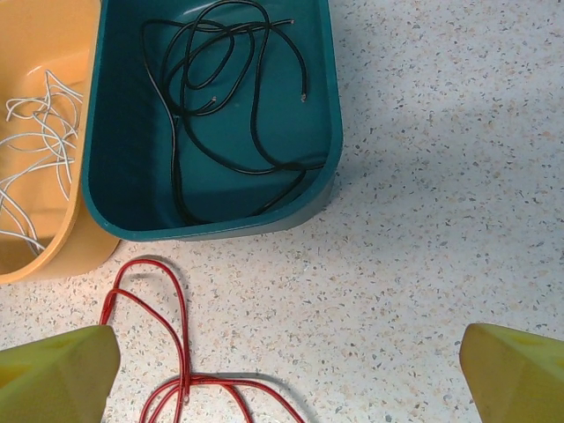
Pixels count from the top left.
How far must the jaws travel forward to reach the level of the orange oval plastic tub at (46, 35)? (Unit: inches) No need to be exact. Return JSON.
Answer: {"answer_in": 11}
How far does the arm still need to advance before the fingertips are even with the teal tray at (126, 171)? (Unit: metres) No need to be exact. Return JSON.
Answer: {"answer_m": 0.17}
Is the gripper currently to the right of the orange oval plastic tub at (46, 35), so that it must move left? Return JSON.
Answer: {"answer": true}
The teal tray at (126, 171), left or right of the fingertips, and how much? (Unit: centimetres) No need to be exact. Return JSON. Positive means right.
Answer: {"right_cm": -11}
